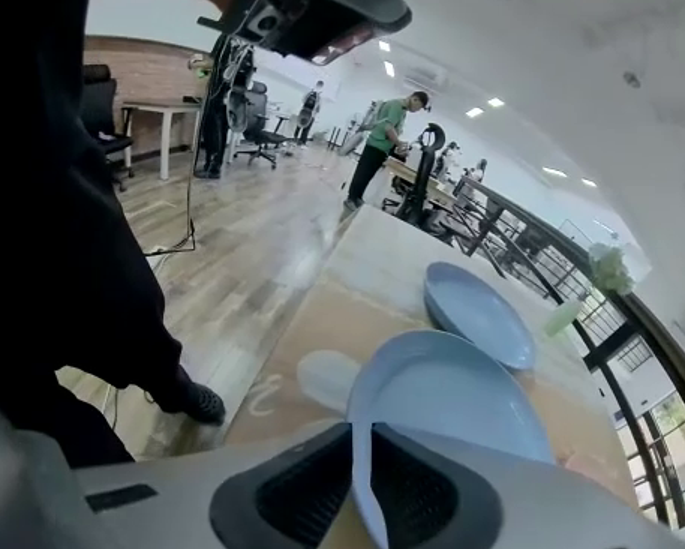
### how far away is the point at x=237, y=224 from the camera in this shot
Around 1835 mm.

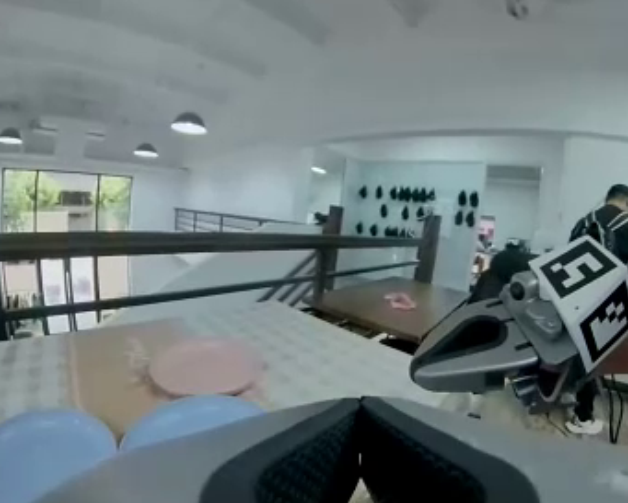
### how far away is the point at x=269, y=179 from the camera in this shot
Around 4445 mm.

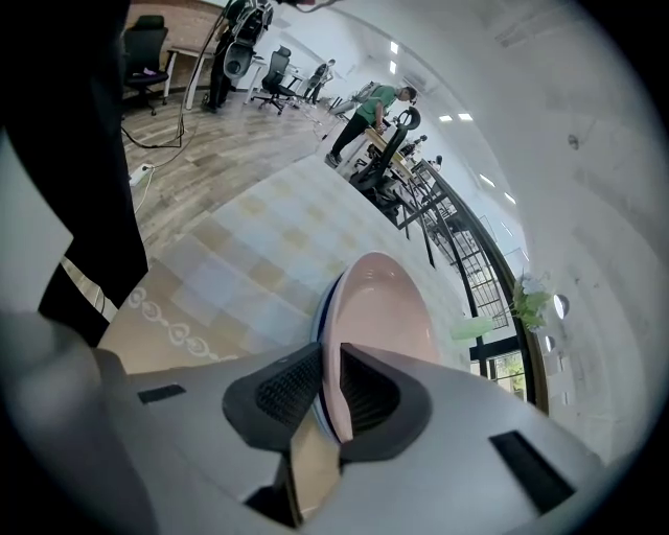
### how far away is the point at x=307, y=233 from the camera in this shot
Around 226 mm.

